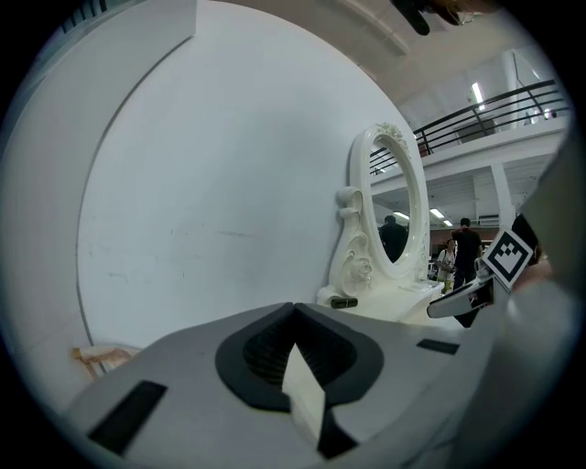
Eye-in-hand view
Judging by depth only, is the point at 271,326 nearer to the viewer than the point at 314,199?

yes

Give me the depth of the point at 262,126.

31.7 centimetres

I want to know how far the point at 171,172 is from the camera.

23.4 centimetres

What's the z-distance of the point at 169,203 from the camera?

23.5 centimetres

